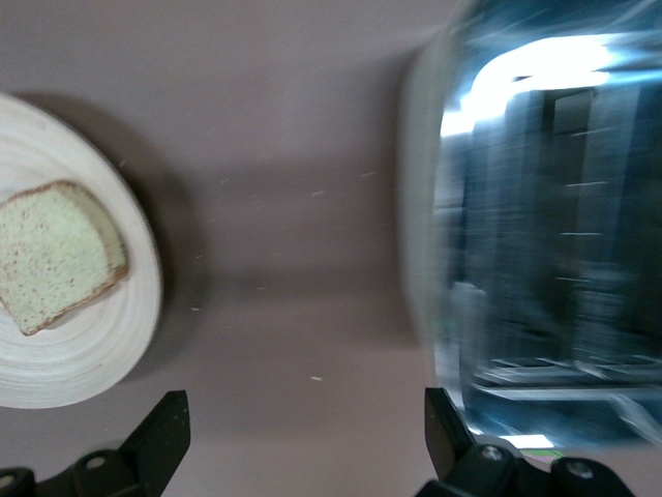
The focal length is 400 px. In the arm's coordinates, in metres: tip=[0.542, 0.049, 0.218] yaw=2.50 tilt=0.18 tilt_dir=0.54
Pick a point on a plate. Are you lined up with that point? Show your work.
Plate: at (77, 357)
Where the gripper would land: (335, 247)
Error right in the picture ≈ -0.262 m
Error up in the picture ≈ -0.112 m
Picture right, in the arm's axes = (cos(yaw), sin(yaw)) = (cos(2.50), sin(2.50)) = (-0.801, 0.598)
Picture up, in the arm's axes = (-sin(yaw), cos(yaw)) = (-0.598, -0.801)
Move = error right × picture right + error up × picture up = -0.262 × (-0.801, 0.598) + (-0.112) × (-0.598, -0.801) = (0.277, -0.067) m
New position = tip + move = (0.542, 0.049) + (0.277, -0.067) = (0.819, -0.018) m
Length of the move = √(0.277² + (-0.067)²) = 0.285 m
Lined up (within 0.02 m)? 0.285 ≥ 0.02, so no
